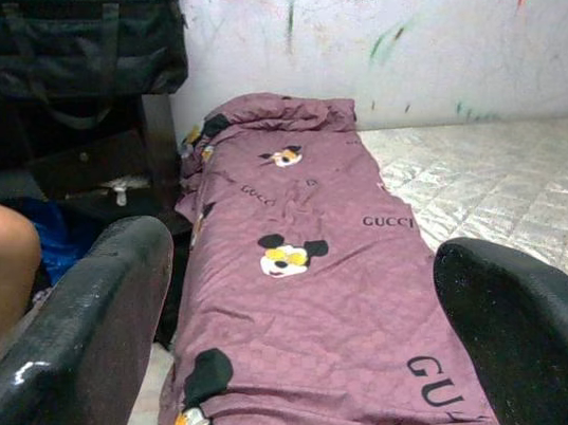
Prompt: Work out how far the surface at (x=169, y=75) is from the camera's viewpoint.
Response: 0.986 meters.

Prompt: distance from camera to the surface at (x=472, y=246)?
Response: 0.090 meters.

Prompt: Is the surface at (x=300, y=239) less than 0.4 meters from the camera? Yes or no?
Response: No.

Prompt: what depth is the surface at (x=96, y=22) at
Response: 0.879 meters.

